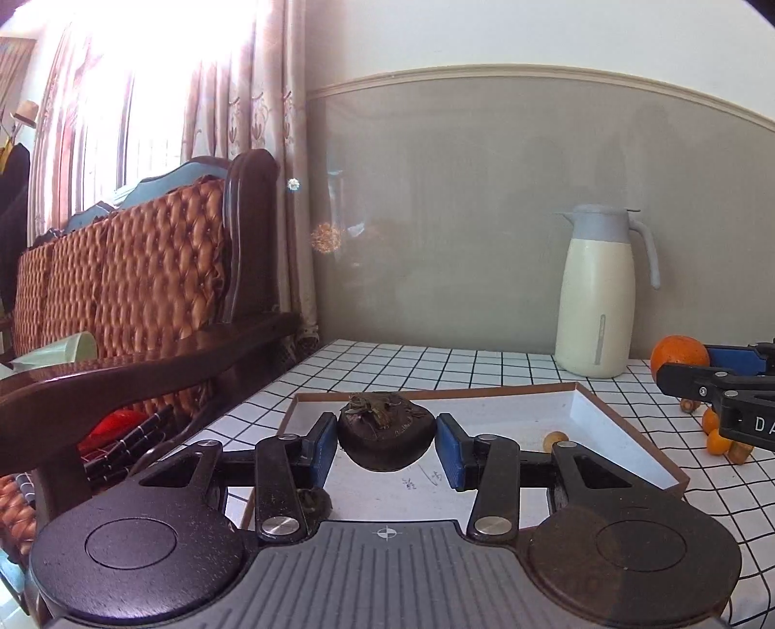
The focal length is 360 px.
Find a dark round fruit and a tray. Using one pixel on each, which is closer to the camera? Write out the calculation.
Dark round fruit: at (383, 431), depth ≈ 13.5 cm
Tray: at (520, 413), depth ≈ 39.3 cm
Compare the depths: 13.5 < 39.3
Answer: dark round fruit
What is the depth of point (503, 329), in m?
0.68
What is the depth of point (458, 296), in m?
0.69
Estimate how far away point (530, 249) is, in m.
0.63
